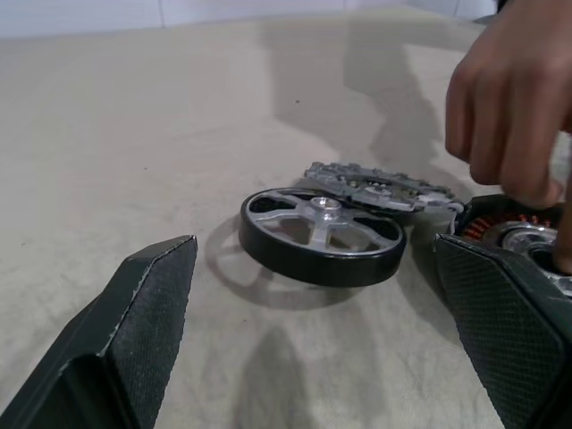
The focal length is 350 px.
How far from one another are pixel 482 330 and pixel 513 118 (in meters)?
0.106

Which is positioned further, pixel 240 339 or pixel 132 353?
pixel 240 339

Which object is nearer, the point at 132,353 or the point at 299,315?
the point at 132,353

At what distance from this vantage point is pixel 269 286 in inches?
5.85

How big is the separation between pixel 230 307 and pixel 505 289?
0.326 ft

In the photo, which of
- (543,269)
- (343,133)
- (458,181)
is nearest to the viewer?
(543,269)

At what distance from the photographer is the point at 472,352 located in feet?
0.275

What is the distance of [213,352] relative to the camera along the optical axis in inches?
4.90

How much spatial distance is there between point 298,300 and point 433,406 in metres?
0.060

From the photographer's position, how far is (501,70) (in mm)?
142

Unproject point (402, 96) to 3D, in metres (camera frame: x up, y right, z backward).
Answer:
(0.120, 0.114, -0.339)

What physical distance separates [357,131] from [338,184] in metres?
0.123

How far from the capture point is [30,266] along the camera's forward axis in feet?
0.500

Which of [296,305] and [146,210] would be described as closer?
[296,305]

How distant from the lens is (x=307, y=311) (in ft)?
0.456

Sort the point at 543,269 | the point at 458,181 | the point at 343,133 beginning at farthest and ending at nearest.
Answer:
the point at 343,133
the point at 458,181
the point at 543,269

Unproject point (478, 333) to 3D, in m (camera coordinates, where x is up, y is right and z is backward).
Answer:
(-0.027, 0.045, -0.080)

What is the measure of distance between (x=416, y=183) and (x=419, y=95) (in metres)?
0.194

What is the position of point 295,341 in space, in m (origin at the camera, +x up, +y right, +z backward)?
(-0.046, 0.003, -0.129)

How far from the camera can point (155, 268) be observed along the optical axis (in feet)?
0.244

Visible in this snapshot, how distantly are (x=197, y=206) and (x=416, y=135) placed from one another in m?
0.183

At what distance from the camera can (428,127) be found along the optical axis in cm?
28.6

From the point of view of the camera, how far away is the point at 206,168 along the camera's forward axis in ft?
0.730
